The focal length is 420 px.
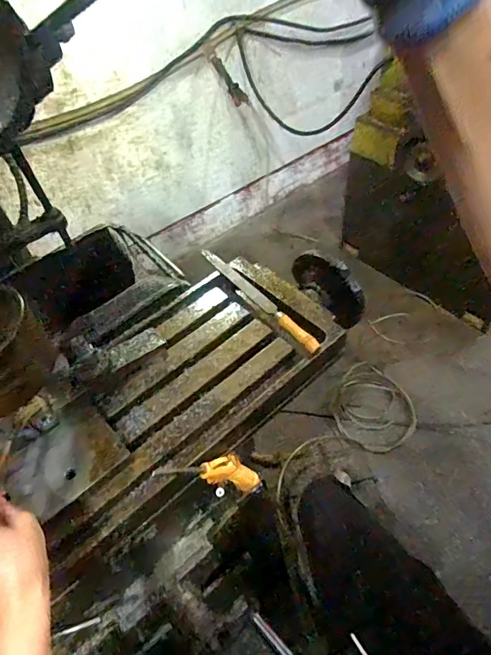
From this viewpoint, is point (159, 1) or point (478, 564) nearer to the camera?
point (478, 564)

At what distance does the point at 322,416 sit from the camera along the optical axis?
58.13 inches

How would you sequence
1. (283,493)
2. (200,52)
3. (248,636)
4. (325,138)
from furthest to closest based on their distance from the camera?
(325,138) > (200,52) > (283,493) > (248,636)

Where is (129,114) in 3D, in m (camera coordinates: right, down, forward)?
(-0.420, -0.770, 1.536)

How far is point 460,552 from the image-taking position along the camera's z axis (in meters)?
1.197

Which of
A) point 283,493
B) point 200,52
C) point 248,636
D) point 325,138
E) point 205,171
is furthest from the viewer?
point 325,138

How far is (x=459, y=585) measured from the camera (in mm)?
1163

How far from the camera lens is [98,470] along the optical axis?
48.9 centimetres

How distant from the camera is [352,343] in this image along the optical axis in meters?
1.585

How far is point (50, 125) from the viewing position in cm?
133.1

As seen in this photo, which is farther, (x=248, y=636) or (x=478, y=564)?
(x=478, y=564)

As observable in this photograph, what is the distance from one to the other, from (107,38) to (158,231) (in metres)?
0.721

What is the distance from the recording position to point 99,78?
137.2 centimetres

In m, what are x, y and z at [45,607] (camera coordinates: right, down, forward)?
(-0.167, 0.233, 0.353)

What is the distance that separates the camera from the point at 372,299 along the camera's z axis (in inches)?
82.31

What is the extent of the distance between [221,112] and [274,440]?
1.315m

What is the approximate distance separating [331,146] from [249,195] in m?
0.728

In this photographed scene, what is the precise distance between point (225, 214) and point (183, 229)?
0.228 metres

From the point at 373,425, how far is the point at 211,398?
1.037 metres

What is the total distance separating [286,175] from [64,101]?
1280mm

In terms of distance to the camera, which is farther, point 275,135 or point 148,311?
point 275,135

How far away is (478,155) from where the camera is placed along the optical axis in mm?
210

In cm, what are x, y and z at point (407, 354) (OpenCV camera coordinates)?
(60.3, 10.1, 157.4)
